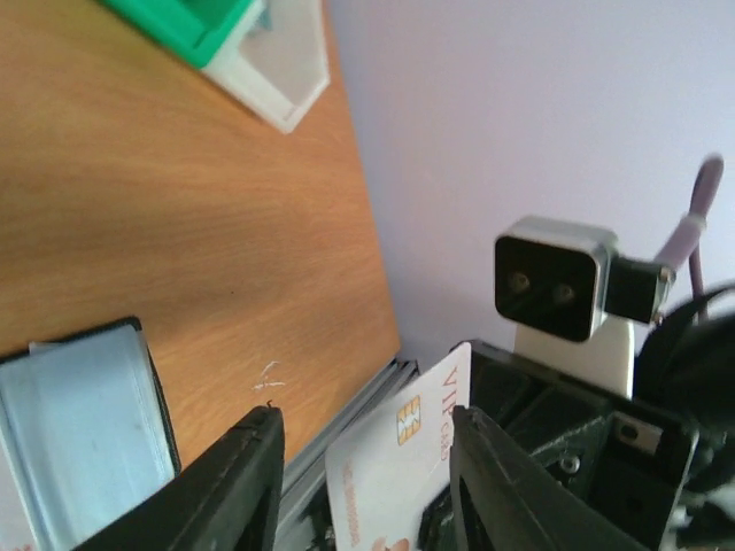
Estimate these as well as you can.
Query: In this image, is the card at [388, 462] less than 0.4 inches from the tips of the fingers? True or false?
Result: False
